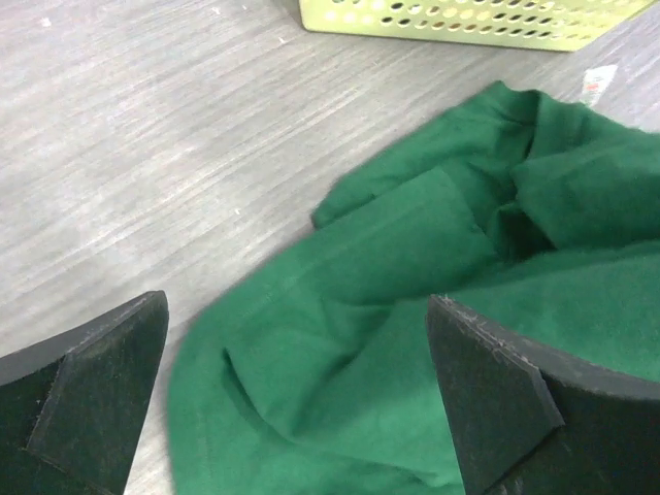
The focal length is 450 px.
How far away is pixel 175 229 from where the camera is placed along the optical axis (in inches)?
10.62

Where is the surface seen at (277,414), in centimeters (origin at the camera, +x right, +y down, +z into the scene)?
(-2.9, 9.3, 24.6)

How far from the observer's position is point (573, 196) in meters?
0.29

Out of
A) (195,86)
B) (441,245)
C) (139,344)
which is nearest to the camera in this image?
(139,344)

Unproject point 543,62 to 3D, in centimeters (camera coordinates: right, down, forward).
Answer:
(19.1, -16.6, 40.8)

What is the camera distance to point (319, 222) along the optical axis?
0.30 meters

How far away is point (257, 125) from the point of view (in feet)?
0.99

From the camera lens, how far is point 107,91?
27.2cm

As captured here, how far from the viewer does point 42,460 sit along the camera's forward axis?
0.247 ft

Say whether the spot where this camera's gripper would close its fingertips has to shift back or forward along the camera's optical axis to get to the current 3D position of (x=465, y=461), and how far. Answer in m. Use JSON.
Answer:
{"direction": "back", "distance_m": 0.032}

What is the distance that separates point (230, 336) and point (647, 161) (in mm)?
266

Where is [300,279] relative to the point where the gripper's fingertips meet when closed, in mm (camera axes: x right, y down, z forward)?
(-7, 2, 136)

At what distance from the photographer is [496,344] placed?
9.9 cm

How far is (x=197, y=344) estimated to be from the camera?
10.05 inches

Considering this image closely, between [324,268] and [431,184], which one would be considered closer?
[324,268]

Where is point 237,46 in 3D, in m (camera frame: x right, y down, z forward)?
(-0.065, -0.141, 0.308)

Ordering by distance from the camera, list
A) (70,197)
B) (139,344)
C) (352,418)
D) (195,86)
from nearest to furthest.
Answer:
1. (139,344)
2. (352,418)
3. (70,197)
4. (195,86)

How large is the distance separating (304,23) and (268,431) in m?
0.28

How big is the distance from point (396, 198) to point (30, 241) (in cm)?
22.8

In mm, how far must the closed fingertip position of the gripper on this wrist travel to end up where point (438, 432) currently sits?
129

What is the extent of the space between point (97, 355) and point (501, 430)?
0.292 feet

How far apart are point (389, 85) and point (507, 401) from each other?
296mm

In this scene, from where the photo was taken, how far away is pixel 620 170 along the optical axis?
0.27 meters

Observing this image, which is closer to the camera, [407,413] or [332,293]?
[407,413]

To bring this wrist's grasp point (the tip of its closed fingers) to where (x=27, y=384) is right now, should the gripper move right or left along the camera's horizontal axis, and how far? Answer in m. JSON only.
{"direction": "left", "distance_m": 0.039}

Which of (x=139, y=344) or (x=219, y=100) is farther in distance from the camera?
(x=219, y=100)

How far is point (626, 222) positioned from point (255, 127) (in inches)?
9.30
